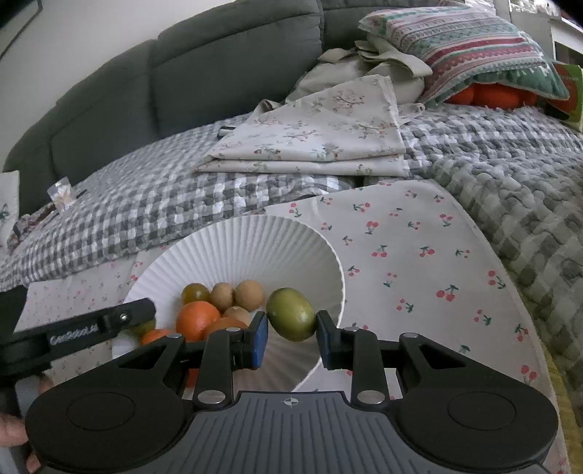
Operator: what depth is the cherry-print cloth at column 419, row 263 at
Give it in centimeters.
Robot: The depth is 21.6 cm.
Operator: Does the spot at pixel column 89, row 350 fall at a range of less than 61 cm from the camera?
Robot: yep
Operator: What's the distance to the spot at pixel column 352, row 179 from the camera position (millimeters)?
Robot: Roughly 341 mm from the viewpoint.
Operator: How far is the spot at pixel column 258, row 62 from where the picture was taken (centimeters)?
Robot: The depth is 63.5 cm.
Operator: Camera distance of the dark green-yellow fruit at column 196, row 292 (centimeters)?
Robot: Its depth is about 23.3 cm.
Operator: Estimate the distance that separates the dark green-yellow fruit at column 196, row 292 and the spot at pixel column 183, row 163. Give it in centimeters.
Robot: Estimated: 32.1 cm.
